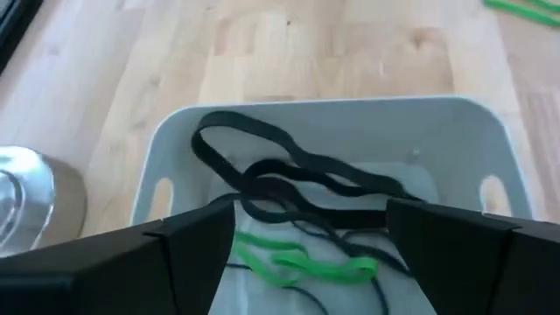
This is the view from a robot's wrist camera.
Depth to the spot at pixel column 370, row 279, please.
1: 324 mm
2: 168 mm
2: 168 mm
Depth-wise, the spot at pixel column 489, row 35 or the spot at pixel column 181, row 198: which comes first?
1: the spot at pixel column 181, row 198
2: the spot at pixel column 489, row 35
1: the spot at pixel column 181, row 198
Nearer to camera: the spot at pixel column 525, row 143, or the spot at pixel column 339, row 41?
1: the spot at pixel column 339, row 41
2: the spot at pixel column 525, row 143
2: the spot at pixel column 525, row 143
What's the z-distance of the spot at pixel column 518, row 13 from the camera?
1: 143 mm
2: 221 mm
2: 221 mm
